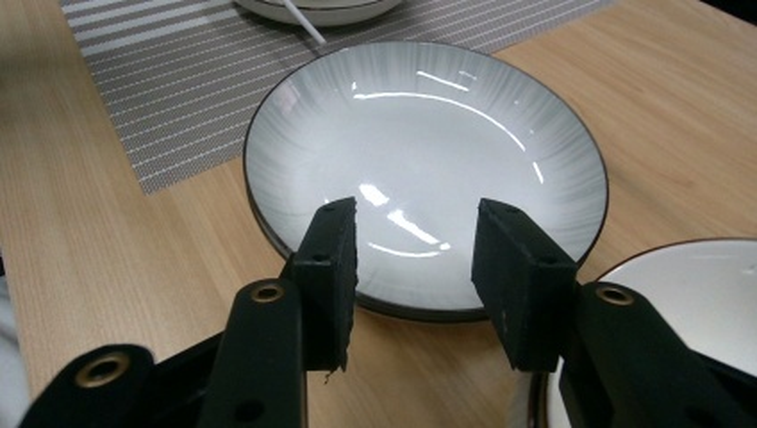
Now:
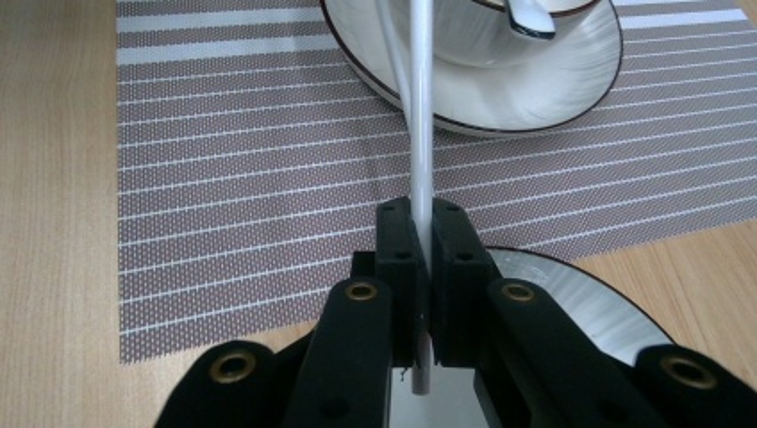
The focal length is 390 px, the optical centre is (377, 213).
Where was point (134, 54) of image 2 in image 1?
[94, 49]
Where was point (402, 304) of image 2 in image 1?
on the gripper
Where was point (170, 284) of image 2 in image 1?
[165, 150]
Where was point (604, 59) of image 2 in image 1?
out of view
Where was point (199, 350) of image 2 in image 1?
[198, 176]
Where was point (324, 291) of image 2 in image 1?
[274, 127]
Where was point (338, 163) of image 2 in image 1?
[260, 66]
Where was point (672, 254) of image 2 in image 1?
[504, 57]
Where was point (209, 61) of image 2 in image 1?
[150, 40]
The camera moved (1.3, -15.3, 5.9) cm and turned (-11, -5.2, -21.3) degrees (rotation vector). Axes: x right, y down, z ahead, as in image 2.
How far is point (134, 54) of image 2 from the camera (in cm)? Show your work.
Match in image 1: (94, 49)
Lens distortion: small
With the camera's turn undone = (94, 49) rotated by (11, 5.2, 21.3) degrees = (209, -131)
Shift in y = -131 - 54 = -185 px
Pixels from centre = -131 - 213 = -344 px
Depth = (focal length * move down - pixels from centre * move ahead) / shift = (390 * (-15.3) - (-344) * 5.9) / (-185) = (-5967 - (-2029.6)) / (-185) = -3937.4 / (-185) = 21.3 cm
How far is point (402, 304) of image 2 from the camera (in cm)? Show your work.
Match in image 1: it moves with the camera, so can't triangulate
Estimated depth: about 7.5 cm
